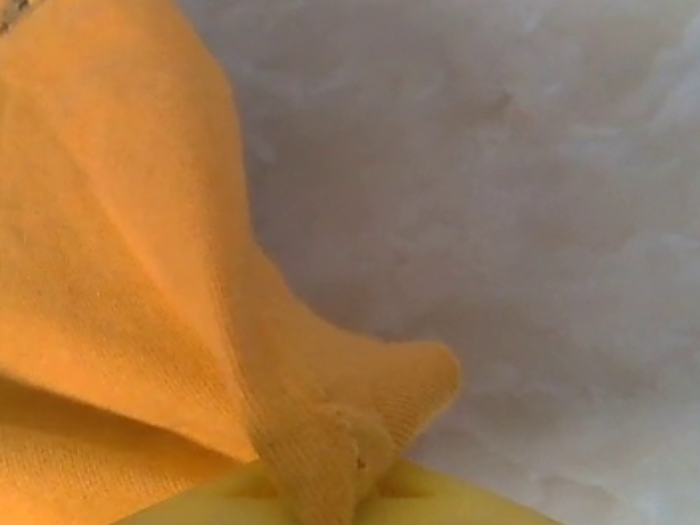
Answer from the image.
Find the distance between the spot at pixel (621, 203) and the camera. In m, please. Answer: 0.231m
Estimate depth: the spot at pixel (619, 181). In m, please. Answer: 0.233m
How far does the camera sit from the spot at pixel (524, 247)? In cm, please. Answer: 23.8cm
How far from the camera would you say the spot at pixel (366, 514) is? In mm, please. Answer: 76mm
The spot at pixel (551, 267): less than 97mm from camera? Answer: no
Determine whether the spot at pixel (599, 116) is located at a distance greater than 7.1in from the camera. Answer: yes
